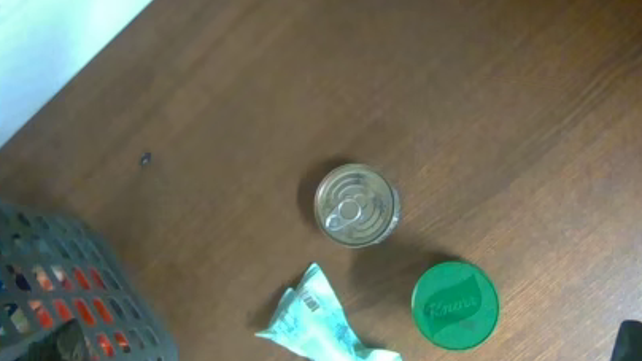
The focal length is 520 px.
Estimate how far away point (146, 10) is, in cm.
59.5
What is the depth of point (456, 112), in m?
0.50
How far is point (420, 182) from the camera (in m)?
0.49
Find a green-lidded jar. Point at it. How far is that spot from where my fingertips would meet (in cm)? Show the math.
Where the fingertips would meet: at (351, 346), depth ≈ 9.5 cm
Green-lidded jar: at (455, 301), depth ≈ 38.8 cm
Forward = object depth - fingertip depth = 38.8 - 9.5 = 29.3 cm
Right of the fingertips ≈ 7.7 cm
Down from the fingertips ≈ 7.4 cm
Distance = sqrt(forward^2 + right^2 + down^2) = sqrt(29.3^2 + 7.7^2 + 7.4^2) = 31.2 cm
